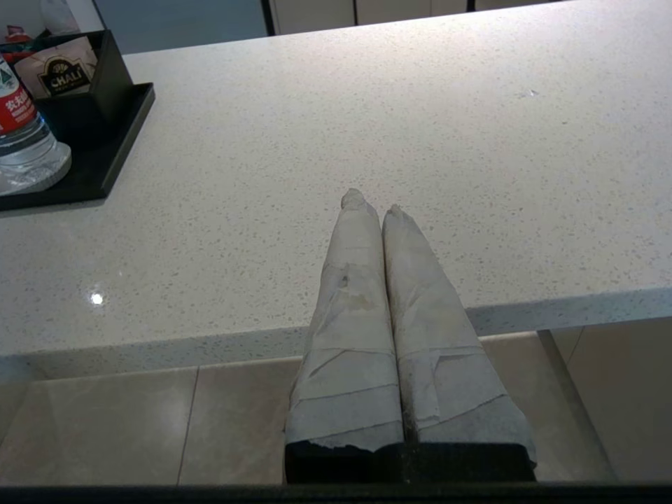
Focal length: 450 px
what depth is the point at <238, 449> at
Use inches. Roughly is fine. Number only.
44
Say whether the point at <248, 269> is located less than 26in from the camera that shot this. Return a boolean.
True
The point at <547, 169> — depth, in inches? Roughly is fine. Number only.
17
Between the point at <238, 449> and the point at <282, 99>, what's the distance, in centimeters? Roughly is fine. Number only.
89
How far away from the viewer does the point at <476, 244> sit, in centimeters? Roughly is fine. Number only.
37
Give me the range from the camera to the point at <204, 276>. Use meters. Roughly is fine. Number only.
0.38
